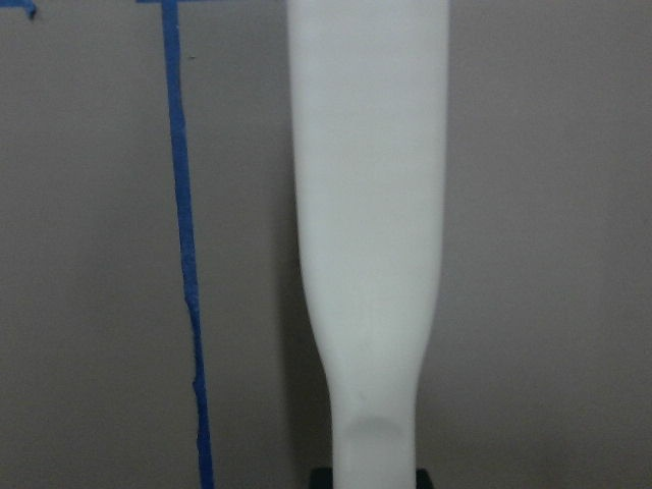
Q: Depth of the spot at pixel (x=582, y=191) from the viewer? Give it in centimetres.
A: 31.6 centimetres
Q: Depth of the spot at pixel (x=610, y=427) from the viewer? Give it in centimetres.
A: 35.2 centimetres
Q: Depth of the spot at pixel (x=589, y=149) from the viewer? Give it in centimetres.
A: 31.0 centimetres
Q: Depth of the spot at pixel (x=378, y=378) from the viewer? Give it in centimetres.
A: 17.2 centimetres
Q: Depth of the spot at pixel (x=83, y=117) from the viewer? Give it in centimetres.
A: 29.9 centimetres
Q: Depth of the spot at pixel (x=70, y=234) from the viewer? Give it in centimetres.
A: 31.4 centimetres
